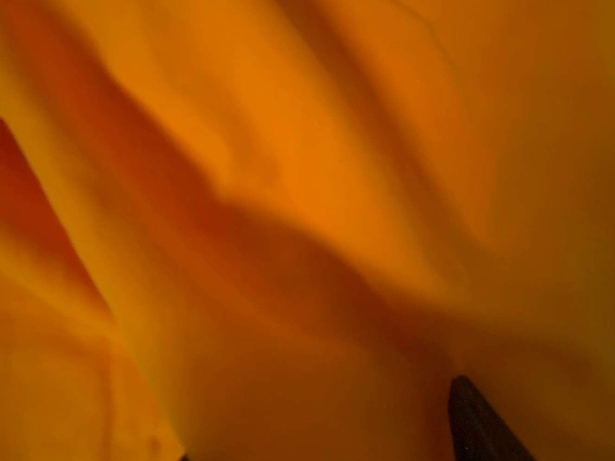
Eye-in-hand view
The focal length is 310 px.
How far does the point at column 440, row 422 lie from the point of view of this shot? (Unit: metres)
=> 0.089
How far does the point at column 525, row 282 lie from the point of view of this shot? (Unit: metres)
=> 0.086
How far does the point at column 427, row 64 lie from the point of view of this shot? (Unit: metres)
=> 0.090
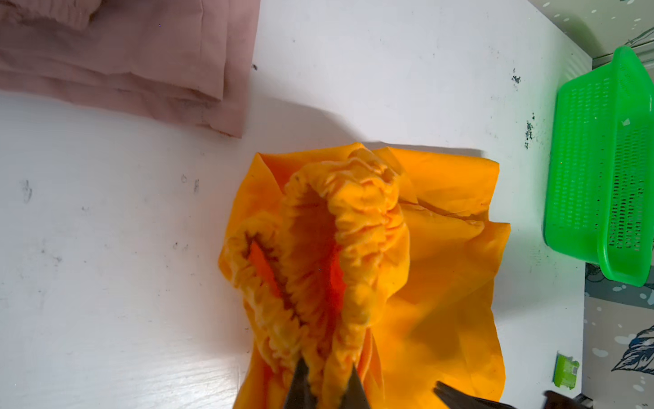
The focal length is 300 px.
How far does the point at column 341, row 58 lie from the point of view of this shot? (Unit: metres)
=> 0.314
How far does the point at column 183, row 204 lie from the point of view of this shot? (Unit: metres)
=> 0.234
How far does the point at column 598, row 281 lie from the point of view of this shot? (Unit: metres)
=> 0.713
